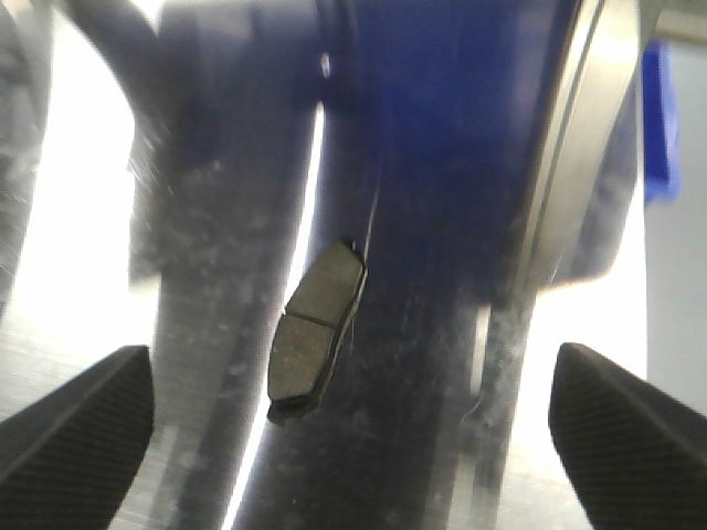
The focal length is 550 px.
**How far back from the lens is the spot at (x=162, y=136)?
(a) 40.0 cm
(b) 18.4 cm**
a

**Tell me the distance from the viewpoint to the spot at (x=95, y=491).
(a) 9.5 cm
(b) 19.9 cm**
a

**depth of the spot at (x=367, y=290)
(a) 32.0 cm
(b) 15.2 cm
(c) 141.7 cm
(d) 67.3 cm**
a

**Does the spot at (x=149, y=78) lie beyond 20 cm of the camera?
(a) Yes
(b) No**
a

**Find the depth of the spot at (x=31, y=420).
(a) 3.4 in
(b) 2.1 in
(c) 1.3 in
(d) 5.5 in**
a

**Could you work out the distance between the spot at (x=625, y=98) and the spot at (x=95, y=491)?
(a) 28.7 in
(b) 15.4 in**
b

